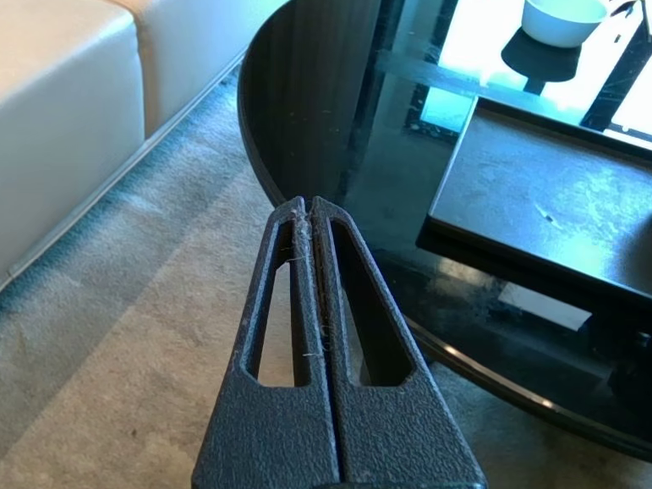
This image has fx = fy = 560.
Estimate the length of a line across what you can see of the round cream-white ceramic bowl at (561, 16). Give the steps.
True size: about 10.4 cm
Endpoints: (523, 6), (596, 26)
Size in the image = sqrt((596 - 523)^2 + (26 - 6)^2) = 76 px
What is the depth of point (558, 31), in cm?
80.9
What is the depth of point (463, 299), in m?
0.489
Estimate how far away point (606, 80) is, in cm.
76.6
